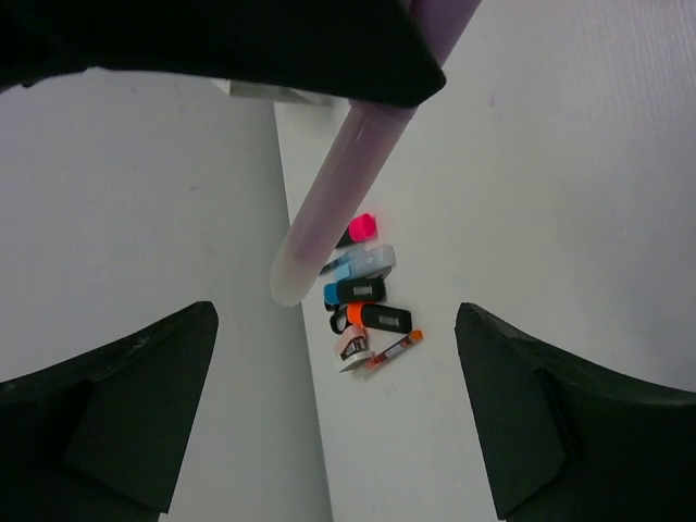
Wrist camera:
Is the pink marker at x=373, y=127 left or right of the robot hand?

right

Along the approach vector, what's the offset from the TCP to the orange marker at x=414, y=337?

0.123 m

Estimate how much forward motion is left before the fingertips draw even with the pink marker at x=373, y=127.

0.022 m

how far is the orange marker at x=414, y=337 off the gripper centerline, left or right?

0.067 m right

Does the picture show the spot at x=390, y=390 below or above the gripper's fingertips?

below

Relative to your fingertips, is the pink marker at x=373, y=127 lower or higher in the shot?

higher

